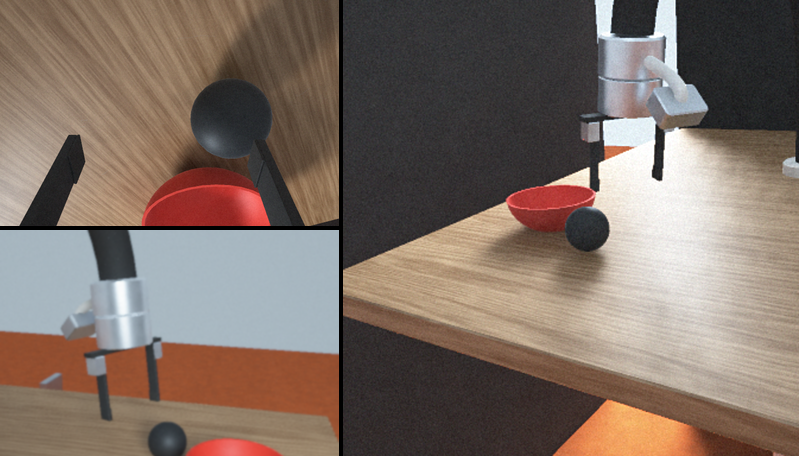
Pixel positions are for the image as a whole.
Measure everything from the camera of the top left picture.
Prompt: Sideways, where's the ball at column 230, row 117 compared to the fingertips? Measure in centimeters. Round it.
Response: Close to 4 centimeters right.

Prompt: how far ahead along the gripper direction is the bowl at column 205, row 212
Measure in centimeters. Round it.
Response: Around 10 centimeters forward.

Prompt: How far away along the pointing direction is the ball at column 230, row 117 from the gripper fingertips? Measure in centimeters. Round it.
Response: The ball at column 230, row 117 is 4 centimeters ahead.

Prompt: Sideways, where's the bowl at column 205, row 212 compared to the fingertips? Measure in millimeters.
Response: Approximately 40 millimeters right.

